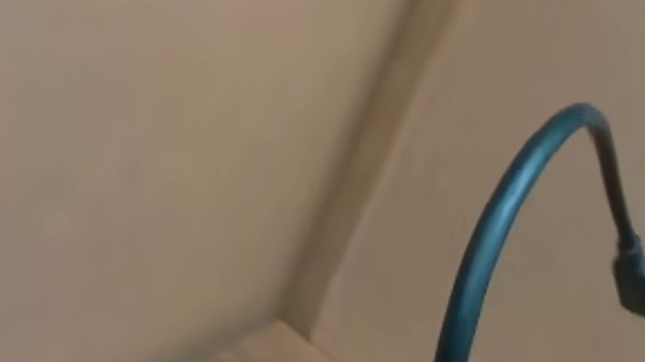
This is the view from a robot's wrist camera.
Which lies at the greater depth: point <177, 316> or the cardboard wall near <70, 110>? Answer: point <177, 316>
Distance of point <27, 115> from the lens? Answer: 59.0 centimeters
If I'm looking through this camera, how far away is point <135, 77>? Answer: 64.6 centimeters
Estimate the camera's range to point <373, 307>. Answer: 99.1 centimeters
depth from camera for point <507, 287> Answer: 85.1 centimeters
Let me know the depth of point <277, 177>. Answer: 89.7 centimeters
